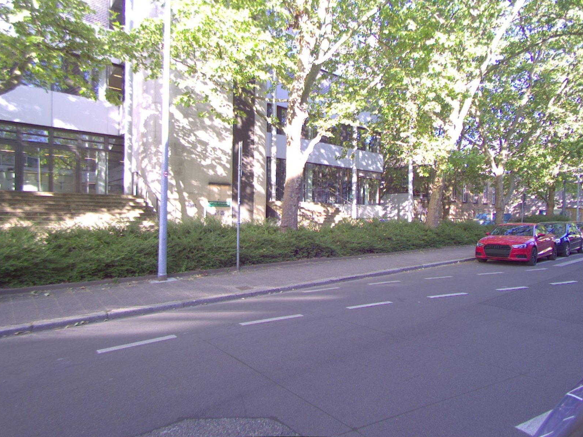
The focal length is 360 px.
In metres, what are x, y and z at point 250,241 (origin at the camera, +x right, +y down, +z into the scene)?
(-1.18, 0.64, 10.29)

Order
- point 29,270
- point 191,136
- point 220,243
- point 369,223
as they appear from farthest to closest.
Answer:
point 191,136 > point 369,223 > point 220,243 > point 29,270

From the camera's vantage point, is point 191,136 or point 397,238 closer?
point 397,238

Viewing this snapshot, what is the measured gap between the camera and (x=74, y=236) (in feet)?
26.2

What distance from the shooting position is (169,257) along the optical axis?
28.2 feet

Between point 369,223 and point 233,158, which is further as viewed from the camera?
point 233,158

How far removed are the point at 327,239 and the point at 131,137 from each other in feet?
33.5

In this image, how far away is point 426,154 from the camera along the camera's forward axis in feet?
48.5

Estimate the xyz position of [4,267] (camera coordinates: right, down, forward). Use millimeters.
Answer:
(-5083, 833, 6375)

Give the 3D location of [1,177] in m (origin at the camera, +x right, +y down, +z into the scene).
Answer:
(-15.67, -2.15, 19.39)

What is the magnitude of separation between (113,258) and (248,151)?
12.4m

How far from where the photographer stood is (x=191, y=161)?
17.0 meters

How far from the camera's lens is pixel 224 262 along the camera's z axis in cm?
926

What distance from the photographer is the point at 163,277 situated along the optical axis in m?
7.93

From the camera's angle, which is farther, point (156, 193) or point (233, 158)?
point (233, 158)

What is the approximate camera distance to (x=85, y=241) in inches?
305

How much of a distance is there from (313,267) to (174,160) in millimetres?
9660

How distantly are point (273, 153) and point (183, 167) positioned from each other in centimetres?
624

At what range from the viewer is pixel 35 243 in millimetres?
7206

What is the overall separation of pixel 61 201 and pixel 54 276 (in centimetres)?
820

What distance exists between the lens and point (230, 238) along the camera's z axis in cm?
1015

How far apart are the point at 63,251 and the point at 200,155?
10.3 metres

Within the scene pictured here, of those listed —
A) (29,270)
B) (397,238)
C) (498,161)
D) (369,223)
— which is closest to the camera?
(29,270)
